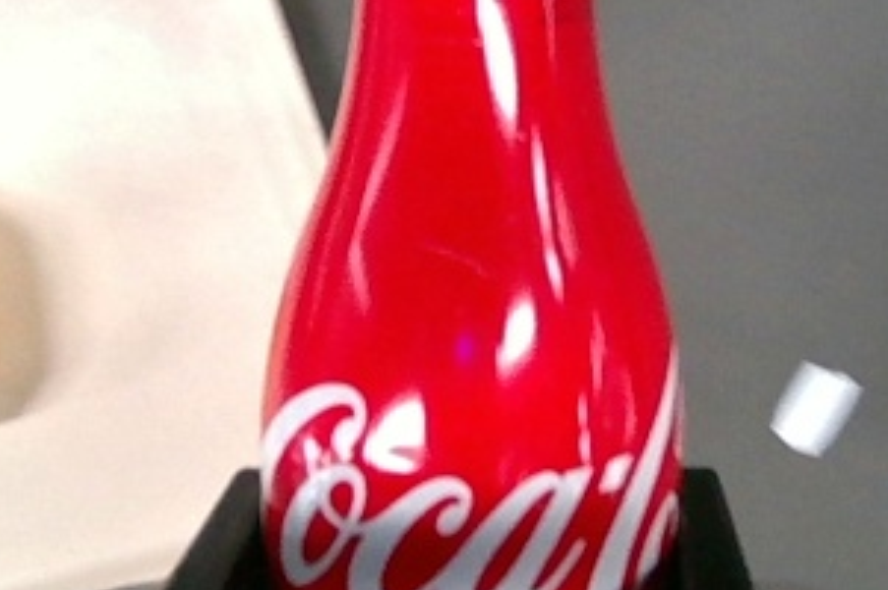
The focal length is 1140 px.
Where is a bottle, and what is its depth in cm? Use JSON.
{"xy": [470, 396], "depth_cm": 11.9}
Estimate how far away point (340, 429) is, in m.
0.123
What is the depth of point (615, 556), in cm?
12.6
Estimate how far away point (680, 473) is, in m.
0.137
